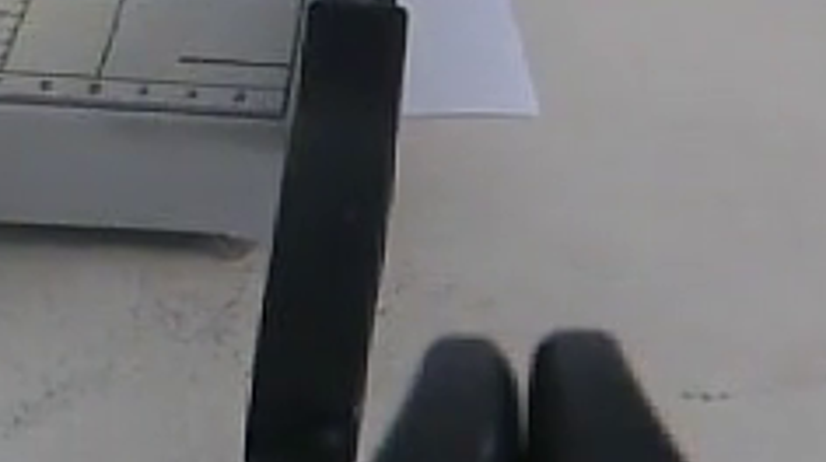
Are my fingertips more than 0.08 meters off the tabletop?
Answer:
Yes
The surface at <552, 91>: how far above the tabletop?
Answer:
It's 0.000 meters up.
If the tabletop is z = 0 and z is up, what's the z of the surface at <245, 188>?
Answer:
Its height is 0.022 meters.
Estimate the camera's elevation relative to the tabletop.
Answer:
It's 0.270 meters up.
